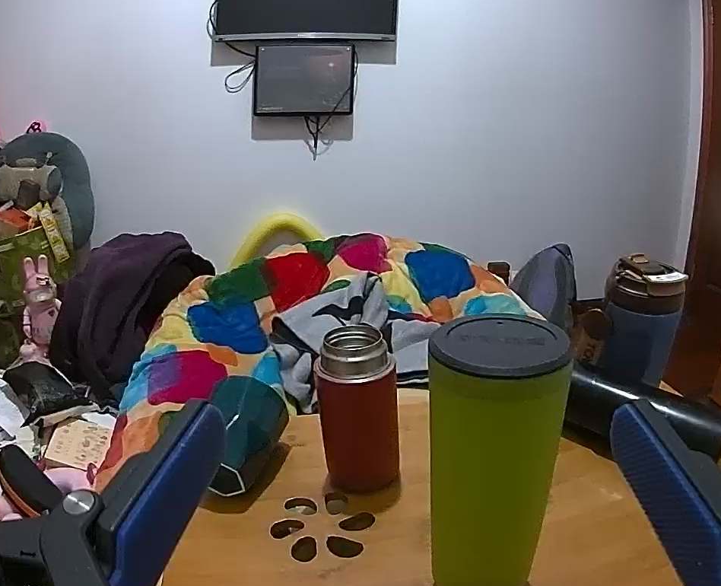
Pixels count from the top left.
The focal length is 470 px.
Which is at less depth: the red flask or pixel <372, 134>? The red flask.
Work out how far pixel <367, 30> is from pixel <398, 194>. About 72 cm.
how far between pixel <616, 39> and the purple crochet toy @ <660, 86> I'd need a view that shows the purple crochet toy, and this one doesn't.
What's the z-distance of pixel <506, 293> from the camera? About 103 cm.
